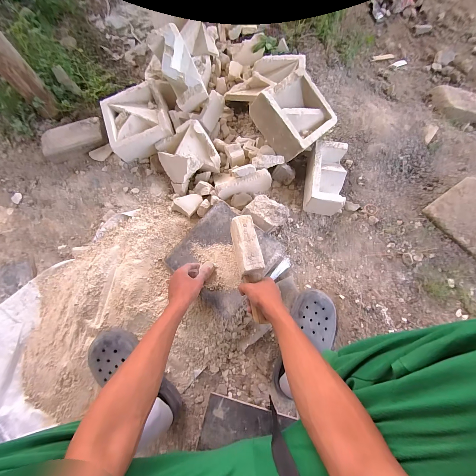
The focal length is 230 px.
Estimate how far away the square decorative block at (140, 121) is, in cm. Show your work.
Edges: (122, 91), (149, 157)
True size ≈ 24.7 cm
Size in the image = √((149 - 122)² + (157 - 91)²) = 71 px
Depth = focal length × true size / size in the image = 230 × 24.7 / 71 = 80.0 cm
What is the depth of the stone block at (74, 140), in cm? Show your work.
Edges: (41, 150), (105, 131)
True size ≈ 24.1 cm
Size in the image = √((105 - 41)² + (150 - 131)²) = 67 px
Depth = focal length × true size / size in the image = 230 × 24.1 / 67 = 82.7 cm
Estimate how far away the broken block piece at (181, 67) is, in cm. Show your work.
Edges: (159, 29), (197, 107)
True size ≈ 27.4 cm
Size in the image = √((197 - 159)² + (107 - 29)²) = 87 px
Depth = focal length × true size / size in the image = 230 × 27.4 / 87 = 72.4 cm
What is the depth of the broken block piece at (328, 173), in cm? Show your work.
Edges: (331, 141), (323, 215)
True size ≈ 23.2 cm
Size in the image = √((331 - 323)² + (215 - 141)²) = 74 px
Depth = focal length × true size / size in the image = 230 × 23.2 / 74 = 72.1 cm
